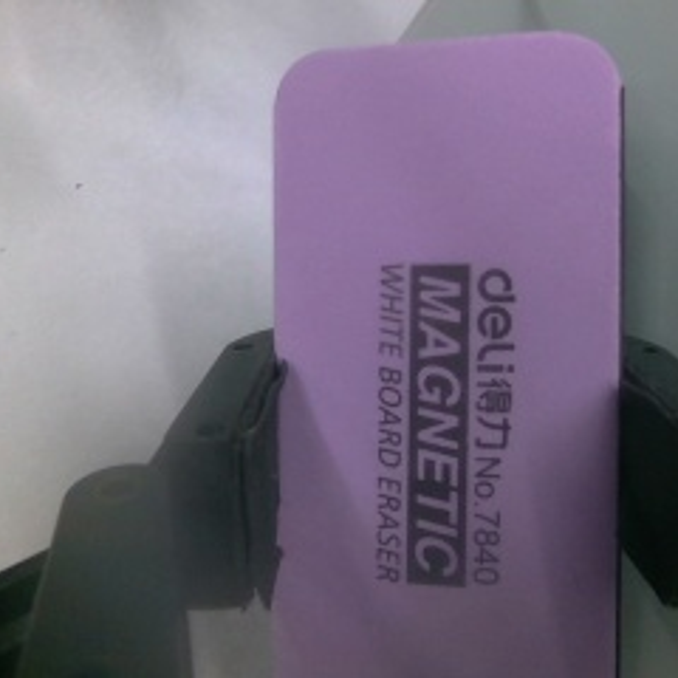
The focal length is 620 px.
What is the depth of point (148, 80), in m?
0.194
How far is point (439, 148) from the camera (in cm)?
7.8
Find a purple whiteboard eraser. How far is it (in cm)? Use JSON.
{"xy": [447, 139], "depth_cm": 7.8}
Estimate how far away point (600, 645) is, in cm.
8.0
